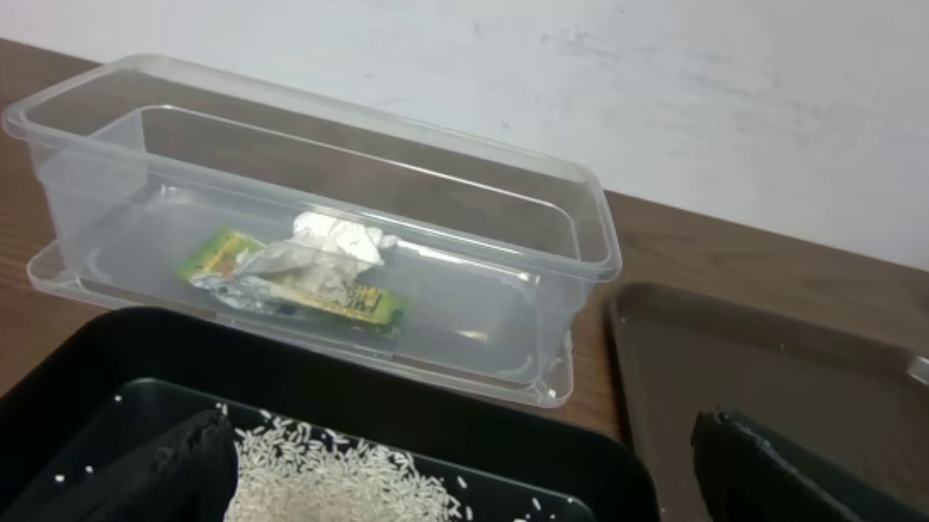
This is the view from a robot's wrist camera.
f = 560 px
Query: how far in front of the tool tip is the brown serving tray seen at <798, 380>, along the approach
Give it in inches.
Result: 9.9in
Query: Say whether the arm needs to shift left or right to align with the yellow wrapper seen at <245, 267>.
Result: left
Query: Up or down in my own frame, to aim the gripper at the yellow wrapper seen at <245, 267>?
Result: down
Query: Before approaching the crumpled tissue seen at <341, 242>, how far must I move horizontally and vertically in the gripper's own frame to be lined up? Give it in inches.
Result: 2.4in left, 2.1in down
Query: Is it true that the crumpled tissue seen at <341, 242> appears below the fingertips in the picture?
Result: no
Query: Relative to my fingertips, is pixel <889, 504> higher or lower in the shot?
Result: lower
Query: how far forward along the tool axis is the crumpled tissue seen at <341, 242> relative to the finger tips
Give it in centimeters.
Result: 18.3cm
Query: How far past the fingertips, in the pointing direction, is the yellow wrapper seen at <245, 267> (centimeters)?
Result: 19.6cm
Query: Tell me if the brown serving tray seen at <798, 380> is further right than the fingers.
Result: yes
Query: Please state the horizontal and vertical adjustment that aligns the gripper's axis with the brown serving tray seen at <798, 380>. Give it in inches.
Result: 9.9in right, 7.9in down
